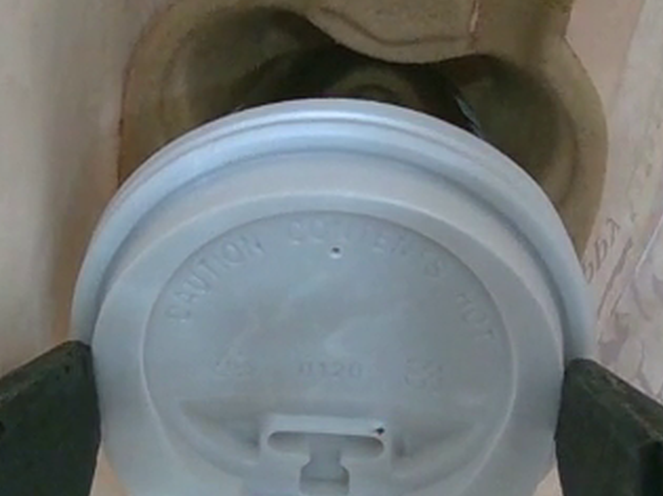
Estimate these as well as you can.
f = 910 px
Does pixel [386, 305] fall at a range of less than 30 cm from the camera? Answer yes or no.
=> yes
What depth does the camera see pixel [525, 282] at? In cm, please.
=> Depth: 13 cm.
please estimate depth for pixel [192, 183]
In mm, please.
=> I'd estimate 138 mm.
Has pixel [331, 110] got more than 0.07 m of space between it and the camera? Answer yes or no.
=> yes
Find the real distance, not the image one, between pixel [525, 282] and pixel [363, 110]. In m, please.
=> My estimate is 0.04 m.
